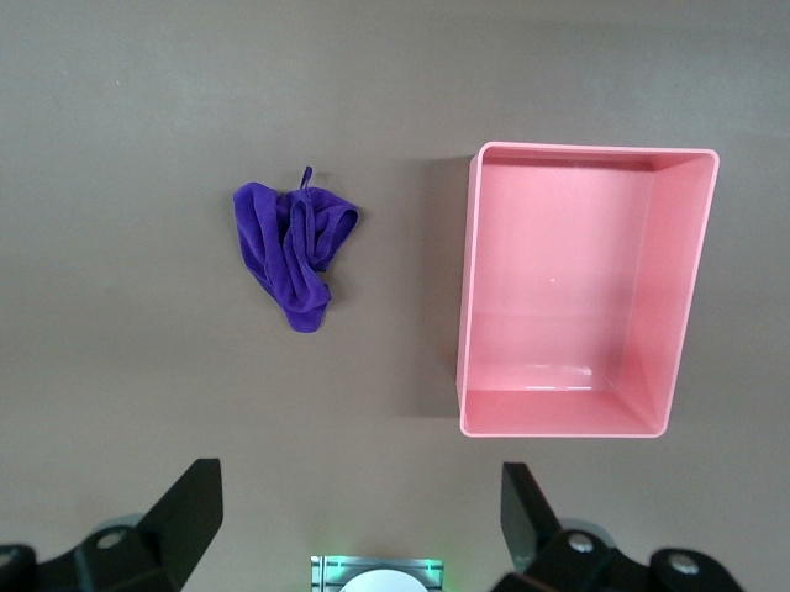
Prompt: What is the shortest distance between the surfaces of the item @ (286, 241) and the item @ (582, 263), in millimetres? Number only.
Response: 124

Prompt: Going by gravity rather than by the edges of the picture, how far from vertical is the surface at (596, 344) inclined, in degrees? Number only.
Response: 89

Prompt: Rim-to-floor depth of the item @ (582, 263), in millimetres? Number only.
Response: 94

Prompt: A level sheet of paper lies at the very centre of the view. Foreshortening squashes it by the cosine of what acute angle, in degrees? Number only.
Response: 15

